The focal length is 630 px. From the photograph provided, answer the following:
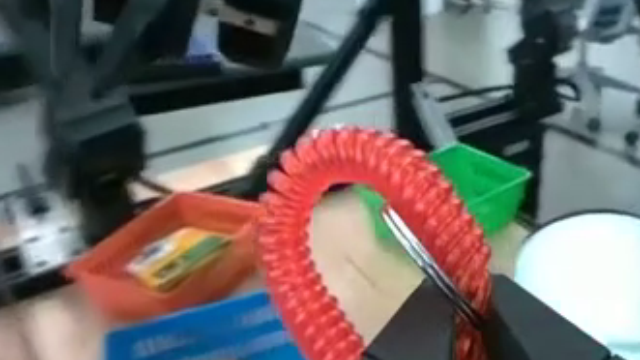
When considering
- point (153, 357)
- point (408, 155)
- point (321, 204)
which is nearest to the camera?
point (408, 155)

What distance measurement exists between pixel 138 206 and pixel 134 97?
1.141 feet

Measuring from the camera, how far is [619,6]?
272.4 centimetres

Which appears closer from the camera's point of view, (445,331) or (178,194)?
(445,331)

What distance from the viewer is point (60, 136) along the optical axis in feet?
1.923

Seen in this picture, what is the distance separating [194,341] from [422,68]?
418 millimetres

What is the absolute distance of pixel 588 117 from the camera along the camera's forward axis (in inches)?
113.99

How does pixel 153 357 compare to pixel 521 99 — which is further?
pixel 521 99

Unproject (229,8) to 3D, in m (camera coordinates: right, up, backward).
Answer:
(-0.049, 0.095, -0.359)

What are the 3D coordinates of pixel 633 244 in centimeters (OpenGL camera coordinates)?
(17.0, -3.5, -31.9)

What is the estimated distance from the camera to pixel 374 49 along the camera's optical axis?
0.740 metres

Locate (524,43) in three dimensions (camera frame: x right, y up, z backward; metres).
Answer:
(0.289, 0.192, -0.851)

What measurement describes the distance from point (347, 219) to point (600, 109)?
8.727 ft

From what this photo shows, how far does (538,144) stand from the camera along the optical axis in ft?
2.900

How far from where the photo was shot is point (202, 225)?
66.0 centimetres

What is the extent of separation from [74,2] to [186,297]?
0.980 feet

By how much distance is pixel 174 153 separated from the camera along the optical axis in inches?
120.29

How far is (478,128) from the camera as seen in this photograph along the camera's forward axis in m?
0.846

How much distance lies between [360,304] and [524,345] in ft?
1.630

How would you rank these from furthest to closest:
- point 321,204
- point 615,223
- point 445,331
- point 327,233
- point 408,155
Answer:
point 321,204 > point 327,233 > point 615,223 > point 408,155 > point 445,331

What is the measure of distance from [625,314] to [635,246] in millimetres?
50

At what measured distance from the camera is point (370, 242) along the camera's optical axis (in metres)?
0.652

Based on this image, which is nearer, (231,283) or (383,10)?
(231,283)
